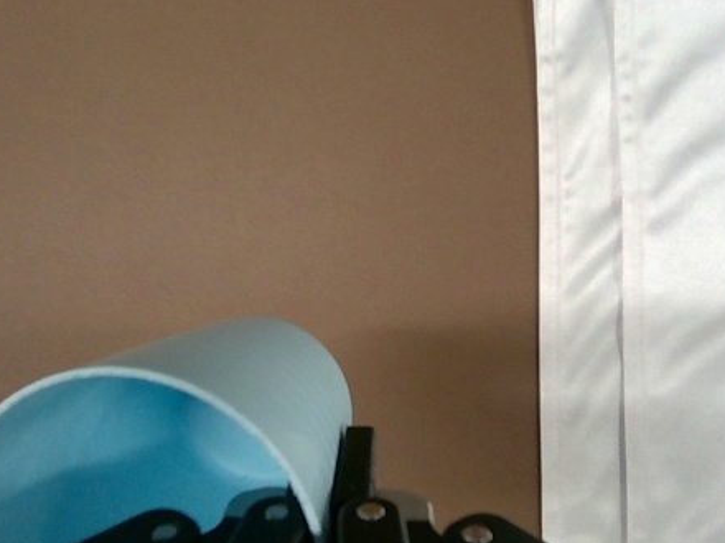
(1) Give me the depth of the surface at (x=447, y=10).
Solution: 34.4 centimetres.
(2) What's the depth of the surface at (x=308, y=78) in this frame?
Solution: 35.0 centimetres.
(3) what is distance of the surface at (x=654, y=116) to the camera
Solution: 33.3 centimetres.
(4) So which is further, the cup at (x=160, y=446) or the surface at (x=322, y=199)?
Solution: The surface at (x=322, y=199).
(5) Say whether the surface at (x=594, y=366) is located less than 20 centimetres from the camera that shot this. Return a boolean.
Solution: False
